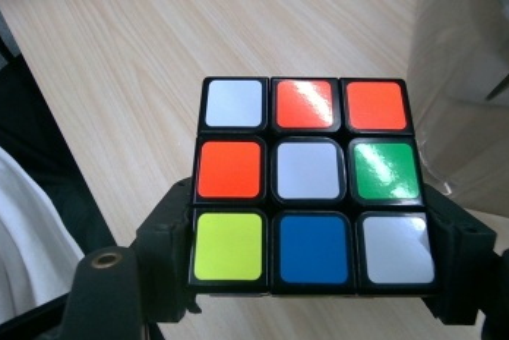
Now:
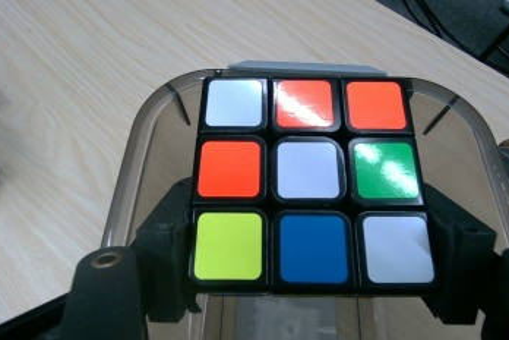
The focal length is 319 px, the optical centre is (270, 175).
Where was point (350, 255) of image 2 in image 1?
on the gripper
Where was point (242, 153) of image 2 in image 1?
moved
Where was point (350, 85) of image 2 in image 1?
moved
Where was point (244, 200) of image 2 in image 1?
moved
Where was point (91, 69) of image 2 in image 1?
out of view
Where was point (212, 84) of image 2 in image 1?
moved
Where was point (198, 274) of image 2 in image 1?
moved
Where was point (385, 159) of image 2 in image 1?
moved
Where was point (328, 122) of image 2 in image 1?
moved
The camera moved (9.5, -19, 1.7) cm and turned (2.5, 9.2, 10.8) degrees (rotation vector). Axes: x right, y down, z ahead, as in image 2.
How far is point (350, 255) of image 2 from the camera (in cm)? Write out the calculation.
Same point in image 1: it moves with the camera, so can't triangulate
Estimated depth ≈ 7.4 cm
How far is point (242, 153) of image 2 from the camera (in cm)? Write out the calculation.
Same point in image 1: it moved, so can't triangulate
Estimated depth ≈ 8.3 cm
